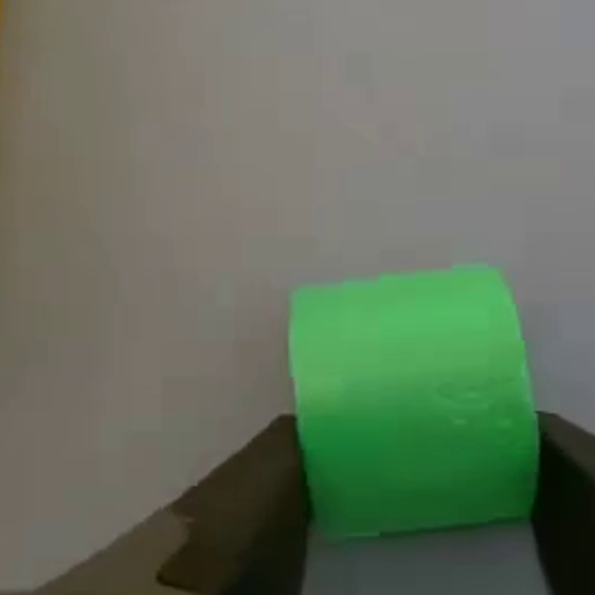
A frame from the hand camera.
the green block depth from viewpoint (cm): 10
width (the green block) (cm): 3
